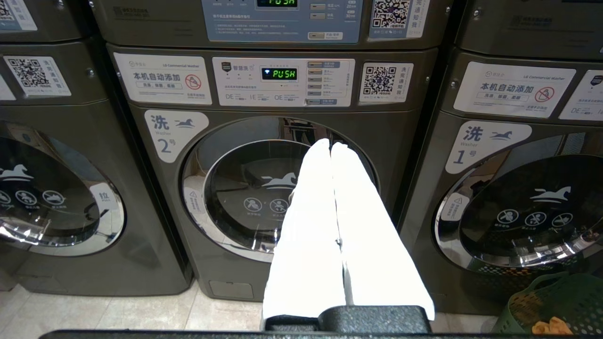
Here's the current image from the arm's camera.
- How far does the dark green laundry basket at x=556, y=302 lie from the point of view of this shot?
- Maybe 42.8 in.
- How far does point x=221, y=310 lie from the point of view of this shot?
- Maybe 47.9 in.
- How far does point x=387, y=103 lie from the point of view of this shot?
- Maybe 26.5 in.
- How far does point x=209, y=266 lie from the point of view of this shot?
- Maybe 42.7 in.
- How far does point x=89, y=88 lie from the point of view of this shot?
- Maybe 26.8 in.
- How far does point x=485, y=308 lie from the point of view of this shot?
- Maybe 45.6 in.
